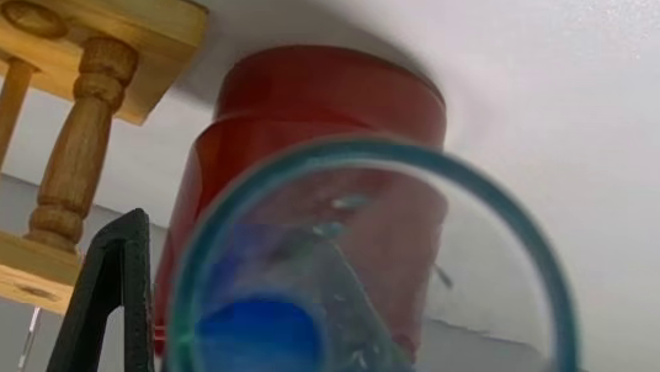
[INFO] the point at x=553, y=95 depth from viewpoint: 9.4 inches
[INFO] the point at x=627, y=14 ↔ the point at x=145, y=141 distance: 7.1 inches
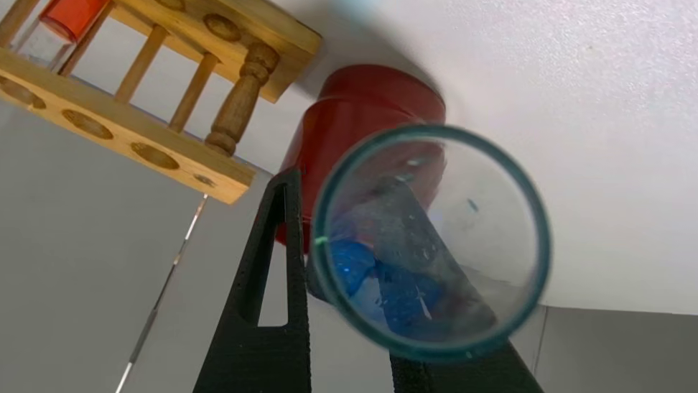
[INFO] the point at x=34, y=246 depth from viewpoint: 13.1 inches
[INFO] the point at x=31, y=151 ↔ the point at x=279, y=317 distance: 9.8 inches
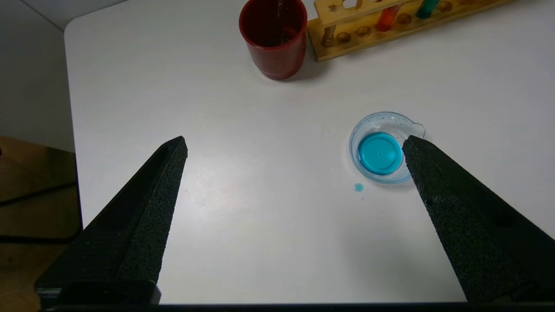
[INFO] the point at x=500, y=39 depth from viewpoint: 15.1 inches
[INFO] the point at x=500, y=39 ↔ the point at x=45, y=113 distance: 39.2 inches
